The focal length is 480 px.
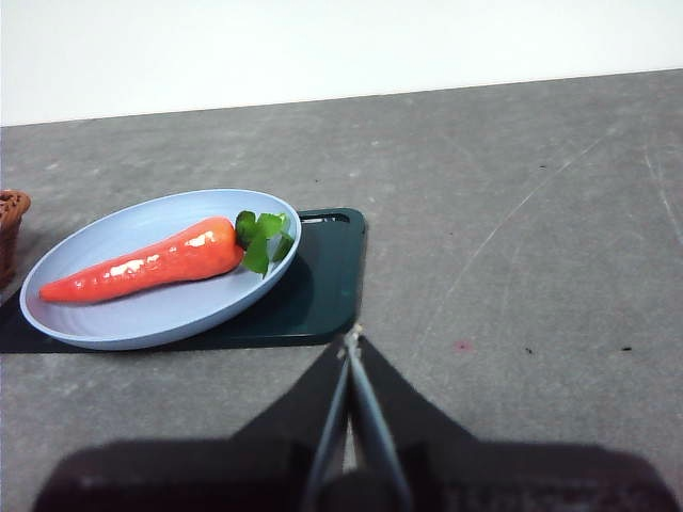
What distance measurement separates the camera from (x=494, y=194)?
0.427 metres

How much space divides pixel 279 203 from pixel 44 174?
1.292 ft

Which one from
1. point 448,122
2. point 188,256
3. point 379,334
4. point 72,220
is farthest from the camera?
point 448,122

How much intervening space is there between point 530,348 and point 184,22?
0.656 meters

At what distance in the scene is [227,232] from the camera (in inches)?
13.41

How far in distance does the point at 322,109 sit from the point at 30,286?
46.2 cm

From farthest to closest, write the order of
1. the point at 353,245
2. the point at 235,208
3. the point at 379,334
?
the point at 235,208, the point at 353,245, the point at 379,334

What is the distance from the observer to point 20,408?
0.283 m

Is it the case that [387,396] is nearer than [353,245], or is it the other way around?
[387,396]

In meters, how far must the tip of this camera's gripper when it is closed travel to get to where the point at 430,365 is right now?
0.161

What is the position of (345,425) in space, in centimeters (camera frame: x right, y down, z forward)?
(-0.1, 4.0, 11.4)

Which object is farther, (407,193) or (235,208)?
(407,193)

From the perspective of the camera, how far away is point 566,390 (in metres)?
0.250

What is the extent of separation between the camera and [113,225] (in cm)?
40.5

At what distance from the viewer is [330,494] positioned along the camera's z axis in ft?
0.309

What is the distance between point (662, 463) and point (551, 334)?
0.284ft

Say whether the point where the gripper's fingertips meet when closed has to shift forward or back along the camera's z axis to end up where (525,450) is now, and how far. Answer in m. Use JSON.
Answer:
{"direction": "back", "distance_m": 0.066}

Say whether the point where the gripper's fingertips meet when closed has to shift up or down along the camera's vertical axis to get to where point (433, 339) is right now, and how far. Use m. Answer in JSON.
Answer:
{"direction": "down", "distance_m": 0.022}

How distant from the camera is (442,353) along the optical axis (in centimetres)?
28.1

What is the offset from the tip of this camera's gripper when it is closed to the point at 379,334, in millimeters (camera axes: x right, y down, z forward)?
(17, 20, 177)

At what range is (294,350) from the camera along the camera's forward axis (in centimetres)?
29.6

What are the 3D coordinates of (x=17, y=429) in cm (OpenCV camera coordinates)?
(-18.7, 9.8, 27.0)

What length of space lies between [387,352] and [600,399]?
0.371ft

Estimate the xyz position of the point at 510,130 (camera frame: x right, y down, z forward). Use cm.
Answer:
(18.1, -14.0, 54.3)

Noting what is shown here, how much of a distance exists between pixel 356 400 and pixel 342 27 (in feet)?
2.157

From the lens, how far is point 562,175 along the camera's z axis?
440mm

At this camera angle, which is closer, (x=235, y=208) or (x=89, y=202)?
(x=235, y=208)
